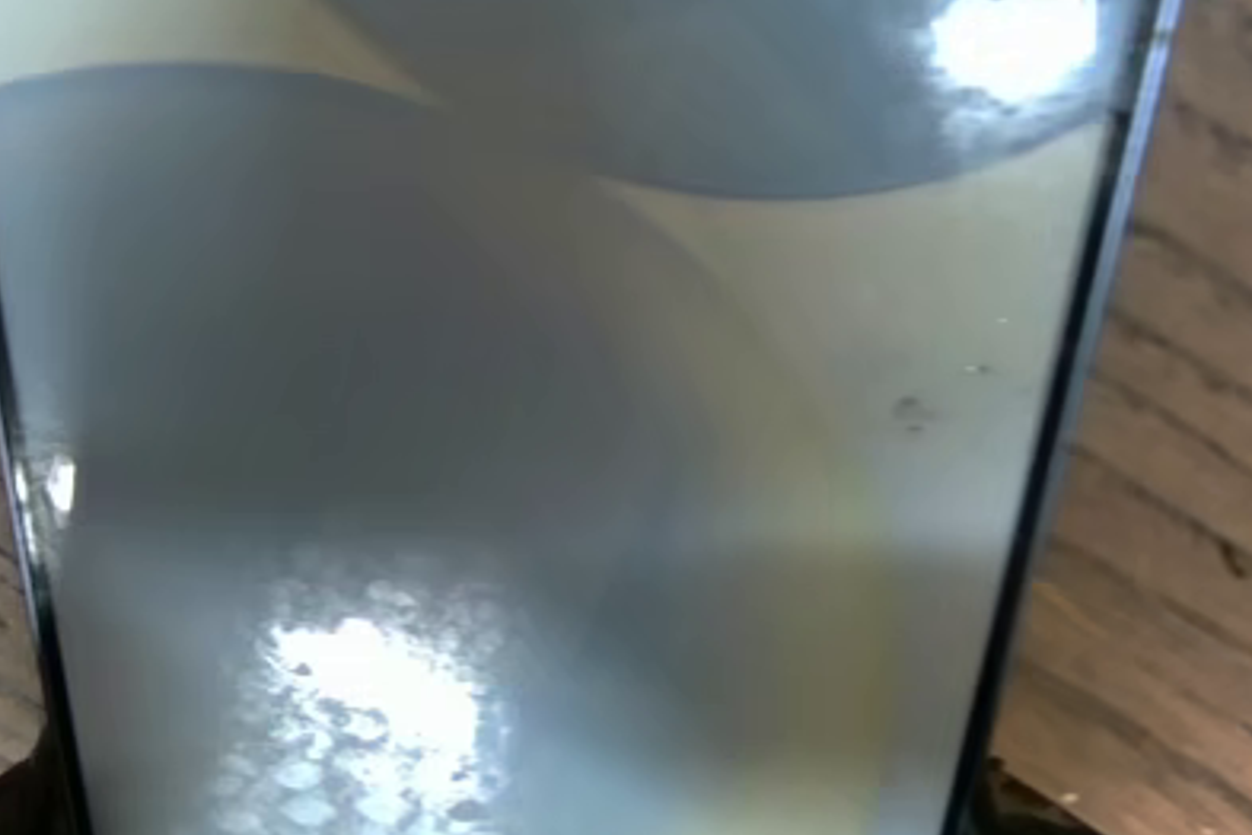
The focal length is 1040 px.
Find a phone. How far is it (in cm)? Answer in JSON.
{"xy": [539, 199], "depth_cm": 7.0}
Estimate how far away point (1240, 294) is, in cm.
7.7
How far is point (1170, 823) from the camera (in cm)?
9.7
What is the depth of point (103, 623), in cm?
8.4
